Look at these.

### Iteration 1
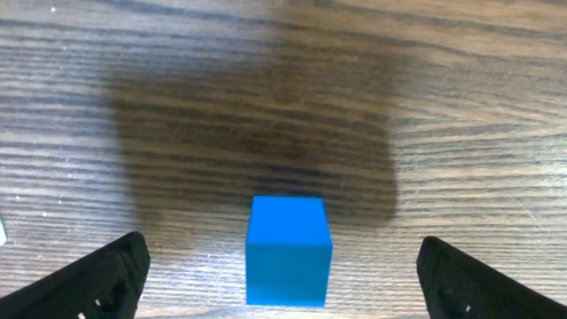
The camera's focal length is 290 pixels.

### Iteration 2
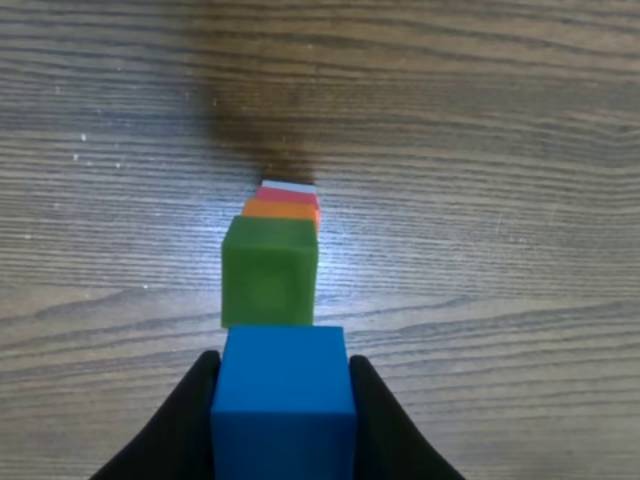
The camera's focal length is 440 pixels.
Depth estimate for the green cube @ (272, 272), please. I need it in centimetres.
about 12.3 centimeters

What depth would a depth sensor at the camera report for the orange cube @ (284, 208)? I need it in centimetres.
about 15.4 centimeters

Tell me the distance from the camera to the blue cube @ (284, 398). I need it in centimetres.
about 7.7 centimeters

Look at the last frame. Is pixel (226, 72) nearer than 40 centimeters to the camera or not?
yes


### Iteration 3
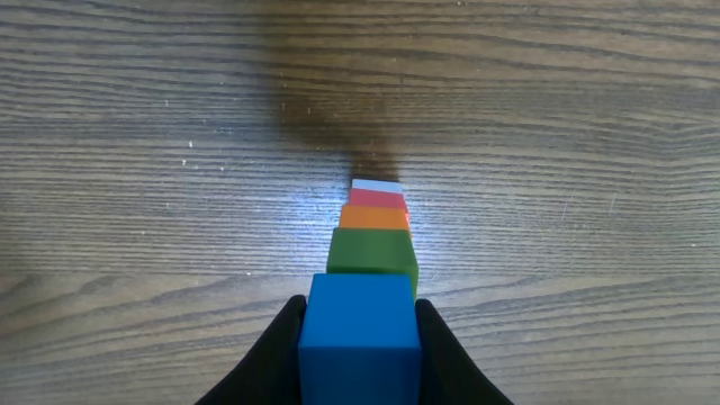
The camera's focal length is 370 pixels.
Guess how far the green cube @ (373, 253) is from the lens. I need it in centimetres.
about 11.0 centimeters

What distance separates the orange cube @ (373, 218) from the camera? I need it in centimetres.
about 14.0 centimeters

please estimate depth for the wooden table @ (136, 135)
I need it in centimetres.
about 19.4 centimeters

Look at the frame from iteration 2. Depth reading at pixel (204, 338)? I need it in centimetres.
about 23.9 centimeters

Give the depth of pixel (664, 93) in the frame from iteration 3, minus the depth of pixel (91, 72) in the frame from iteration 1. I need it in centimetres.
9.6 centimeters

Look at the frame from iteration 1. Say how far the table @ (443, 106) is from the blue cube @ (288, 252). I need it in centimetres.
about 6.9 centimeters

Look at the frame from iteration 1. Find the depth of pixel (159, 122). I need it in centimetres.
about 9.6 centimeters

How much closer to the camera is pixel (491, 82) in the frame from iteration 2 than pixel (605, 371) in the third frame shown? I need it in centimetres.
3.9 centimeters

